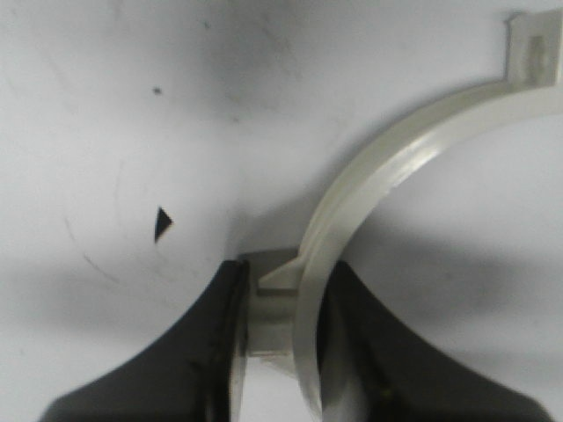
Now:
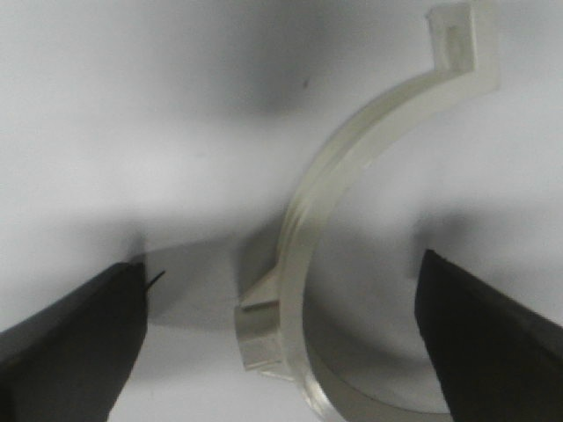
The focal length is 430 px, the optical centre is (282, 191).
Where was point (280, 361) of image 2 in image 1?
moved
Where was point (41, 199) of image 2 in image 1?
out of view
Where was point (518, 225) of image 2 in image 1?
out of view
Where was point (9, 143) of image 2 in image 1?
out of view
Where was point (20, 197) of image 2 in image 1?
out of view
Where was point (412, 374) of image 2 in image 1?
out of view
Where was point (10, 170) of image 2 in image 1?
out of view
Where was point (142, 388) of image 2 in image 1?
out of view
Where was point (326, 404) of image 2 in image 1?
out of view
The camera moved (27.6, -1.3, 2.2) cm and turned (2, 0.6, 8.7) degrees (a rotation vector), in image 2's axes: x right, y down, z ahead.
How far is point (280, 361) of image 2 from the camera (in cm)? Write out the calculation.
Same point in image 1: it moved, so can't triangulate
Depth: about 12.1 cm
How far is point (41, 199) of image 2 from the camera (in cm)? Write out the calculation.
Same point in image 1: out of view, so can't triangulate
Depth: about 11.8 cm
